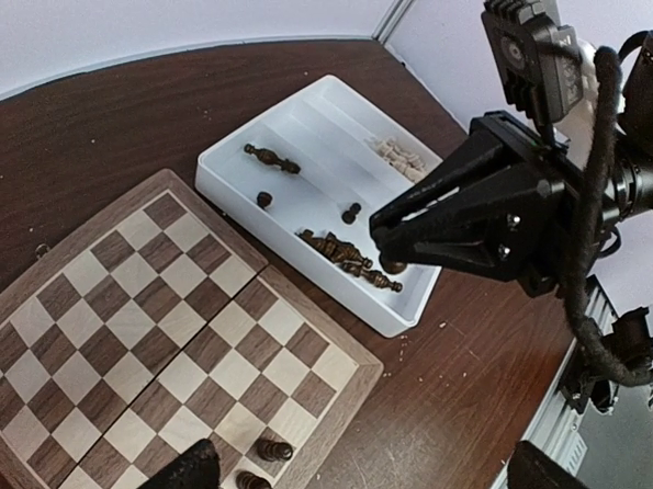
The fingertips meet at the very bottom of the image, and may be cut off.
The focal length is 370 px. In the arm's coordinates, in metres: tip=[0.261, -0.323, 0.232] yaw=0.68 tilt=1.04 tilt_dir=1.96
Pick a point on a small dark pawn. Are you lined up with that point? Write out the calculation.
Small dark pawn: pixel (249, 482)
Where the gripper would land if lowered straight down: (248, 465)
Offset right in the picture: about -0.004 m
Offset up in the picture: about -0.012 m
Picture right, in the arm's axes = (cos(yaw), sin(yaw)) = (cos(0.68), sin(0.68)) = (0.778, 0.629)
Picture up, in the arm's axes = (-sin(yaw), cos(yaw)) = (-0.629, 0.778)
Move = offset right * picture right + offset up * picture up = -0.004 * (0.778, 0.629) + (-0.012) * (-0.629, 0.778) = (0.004, -0.012) m
New position = tip + move = (0.261, -0.323) + (0.004, -0.012) = (0.265, -0.335) m
Distance to move = sqrt(0.004^2 + (-0.012)^2) = 0.013 m
Lined up (within 0.02 m)? 0.013 < 0.02, so yes
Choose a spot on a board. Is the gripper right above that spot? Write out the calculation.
Board: pixel (152, 334)
Where the gripper would land if lowered straight down: (248, 465)
Offset right in the picture: about -0.088 m
Offset up in the picture: about 0.087 m
Picture right, in the arm's axes = (cos(yaw), sin(yaw)) = (cos(0.68), sin(0.68)) = (0.778, 0.629)
Picture up, in the arm's axes = (-sin(yaw), cos(yaw)) = (-0.629, 0.778)
Move = offset right * picture right + offset up * picture up = -0.088 * (0.778, 0.629) + 0.087 * (-0.629, 0.778) = (-0.123, 0.012) m
New position = tip + move = (0.261, -0.323) + (-0.123, 0.012) = (0.138, -0.311) m
Distance to move = sqrt((-0.123)^2 + 0.012^2) = 0.124 m
Lined up (within 0.02 m)? 0.124 >= 0.02, so no
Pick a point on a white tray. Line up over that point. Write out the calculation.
White tray: pixel (323, 126)
Where the gripper would land if lowered straight down: (248, 465)
Offset right in the picture: about 0.031 m
Offset up in the picture: about 0.394 m
Picture right, in the arm's axes = (cos(yaw), sin(yaw)) = (cos(0.68), sin(0.68)) = (0.778, 0.629)
Picture up, in the arm's axes = (-sin(yaw), cos(yaw)) = (-0.629, 0.778)
Move = offset right * picture right + offset up * picture up = 0.031 * (0.778, 0.629) + 0.394 * (-0.629, 0.778) = (-0.224, 0.326) m
New position = tip + move = (0.261, -0.323) + (-0.224, 0.326) = (0.037, 0.003) m
Distance to move = sqrt((-0.224)^2 + 0.326^2) = 0.396 m
Lined up to begin with (within 0.02 m)? 0.396 >= 0.02, so no
